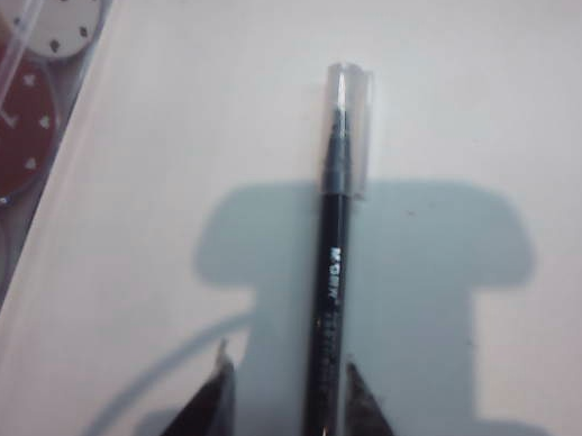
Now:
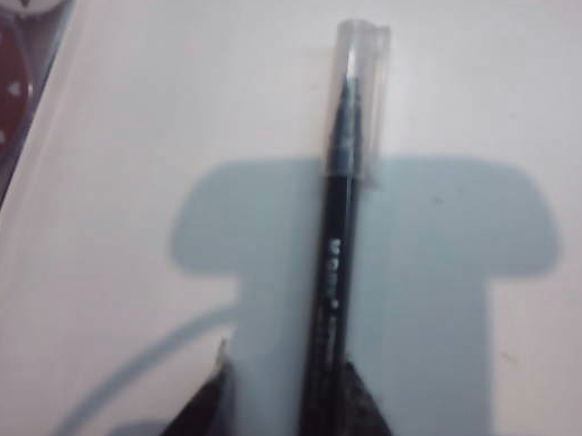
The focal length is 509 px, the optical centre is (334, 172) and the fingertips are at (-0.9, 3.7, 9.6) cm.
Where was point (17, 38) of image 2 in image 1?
[47, 79]
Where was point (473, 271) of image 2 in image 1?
[457, 281]
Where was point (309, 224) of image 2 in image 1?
[308, 236]
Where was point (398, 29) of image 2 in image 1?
[379, 69]
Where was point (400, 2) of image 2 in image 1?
[381, 47]
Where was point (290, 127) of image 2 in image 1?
[288, 153]
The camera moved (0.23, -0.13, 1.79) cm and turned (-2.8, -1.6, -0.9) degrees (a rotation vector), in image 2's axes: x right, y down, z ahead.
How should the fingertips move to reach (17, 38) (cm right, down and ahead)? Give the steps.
In image 1: (47, 79)
Lens distortion: small
With the camera's turn undone = (47, 79) rotated by (2.8, 1.6, 0.9) degrees = (64, 50)
Parallax in x = 64 - 17 = 47 px
Pixels from centre = 64 - 334 = -270 px
Depth = (focal length · move right - pixels from centre · move ahead) / parallax = (509 · 0.23 - (-270) · 1.79) / 47 = (117.07 - (-483.3)) / 47 = 600.37 / 47 = 12.8 cm
Right of the camera = (x - centre x) · depth / focal length = (17 - 334) · 12.8 / 509 = -8.0 cm
Down from the camera = (y - centre y) · depth / focal length = (38 - 172) · 12.8 / 509 = -3.4 cm
Offset = (right, down, depth) - fingertips = (-8.0, -3.4, 12.8) - (-0.9, 3.7, 9.6) = (-7.1, -7.1, 3.2) cm
Between the fingers? no
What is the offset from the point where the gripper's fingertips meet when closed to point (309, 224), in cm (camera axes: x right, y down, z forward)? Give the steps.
In image 1: (308, 236)
Lens distortion: small
With the camera's turn undone = (308, 236) rotated by (2.8, 1.6, 0.9) degrees = (322, 211)
Parallax in x = 322 - 309 = 13 px
Pixels from centre = 322 - 334 = -12 px
Depth = (focal length · move right - pixels from centre · move ahead) / parallax = (509 · 0.23 - (-12) · 1.79) / 13 = (117.07 - (-21.48)) / 13 = 138.55 / 13 = 10.7 cm
Right of the camera = (x - centre x) · depth / focal length = (309 - 334) · 10.7 / 509 = -0.5 cm
Down from the camera = (y - centre y) · depth / focal length = (224 - 172) · 10.7 / 509 = 1.1 cm
Offset = (right, down, depth) - fingertips = (-0.5, 1.1, 10.7) - (-0.9, 3.7, 9.6) = (0.4, -2.6, 1.1) cm
Between the fingers? no
